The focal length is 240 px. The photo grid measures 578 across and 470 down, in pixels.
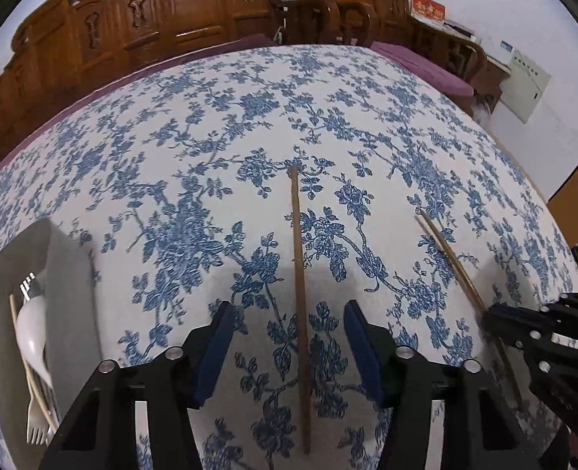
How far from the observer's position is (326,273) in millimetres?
155

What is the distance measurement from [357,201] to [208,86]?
0.937ft

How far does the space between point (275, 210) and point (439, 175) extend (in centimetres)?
17.5

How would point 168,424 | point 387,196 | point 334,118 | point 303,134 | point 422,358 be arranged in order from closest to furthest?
point 168,424 < point 422,358 < point 387,196 < point 303,134 < point 334,118

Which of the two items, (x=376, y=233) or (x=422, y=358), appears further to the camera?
(x=376, y=233)

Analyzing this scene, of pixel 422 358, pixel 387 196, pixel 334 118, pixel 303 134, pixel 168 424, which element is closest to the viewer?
pixel 168 424

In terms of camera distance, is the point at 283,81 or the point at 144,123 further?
the point at 283,81

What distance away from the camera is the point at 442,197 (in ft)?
0.64

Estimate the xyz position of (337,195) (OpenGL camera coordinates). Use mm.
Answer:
(38, 32, -189)

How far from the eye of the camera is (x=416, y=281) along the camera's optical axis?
0.15 m

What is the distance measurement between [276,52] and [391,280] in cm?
48.0

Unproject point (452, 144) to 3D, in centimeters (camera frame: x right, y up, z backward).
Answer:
(21.4, 12.2, -24.9)

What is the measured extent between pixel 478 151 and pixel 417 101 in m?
0.12

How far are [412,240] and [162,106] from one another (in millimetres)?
346

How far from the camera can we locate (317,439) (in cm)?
10.0

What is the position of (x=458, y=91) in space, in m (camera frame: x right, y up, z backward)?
(0.688, 0.597, -0.677)

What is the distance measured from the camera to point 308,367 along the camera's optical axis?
4.87 inches

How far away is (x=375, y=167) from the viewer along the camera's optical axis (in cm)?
20.9

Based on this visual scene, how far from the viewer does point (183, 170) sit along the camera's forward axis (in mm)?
203

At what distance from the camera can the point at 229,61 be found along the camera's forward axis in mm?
364

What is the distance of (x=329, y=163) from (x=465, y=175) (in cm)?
16.5

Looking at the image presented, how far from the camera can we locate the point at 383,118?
0.26 m
